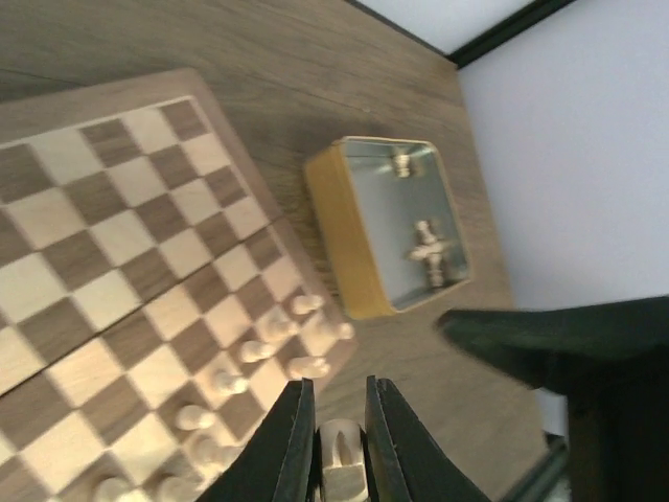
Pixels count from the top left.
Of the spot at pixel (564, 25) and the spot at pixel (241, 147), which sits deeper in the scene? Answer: the spot at pixel (564, 25)
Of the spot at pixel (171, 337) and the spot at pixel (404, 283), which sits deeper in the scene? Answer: the spot at pixel (404, 283)
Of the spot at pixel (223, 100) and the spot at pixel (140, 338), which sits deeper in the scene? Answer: the spot at pixel (223, 100)
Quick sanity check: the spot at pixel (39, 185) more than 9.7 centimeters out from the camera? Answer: yes
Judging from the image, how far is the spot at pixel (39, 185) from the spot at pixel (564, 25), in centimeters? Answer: 80.1 centimeters
